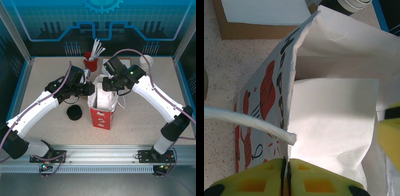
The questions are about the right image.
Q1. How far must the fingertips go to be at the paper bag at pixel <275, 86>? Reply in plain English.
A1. Something like 4.7 centimeters.

